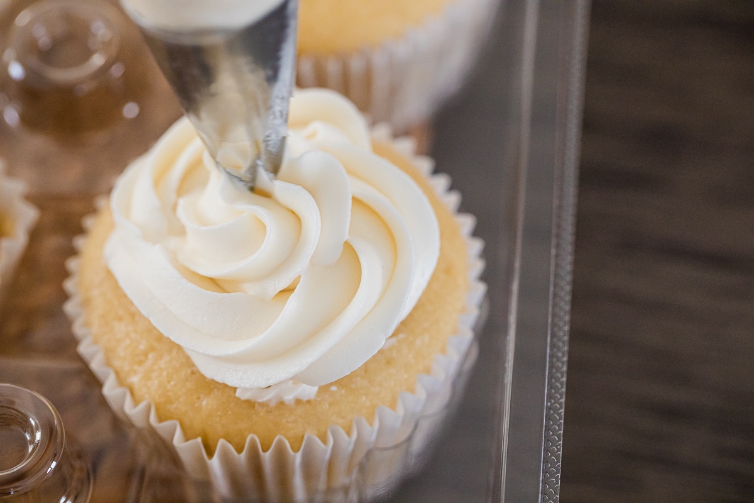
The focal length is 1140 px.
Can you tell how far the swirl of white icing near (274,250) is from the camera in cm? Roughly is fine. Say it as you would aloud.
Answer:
eighteen centimetres
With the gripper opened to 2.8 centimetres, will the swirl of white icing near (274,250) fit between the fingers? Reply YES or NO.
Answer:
NO
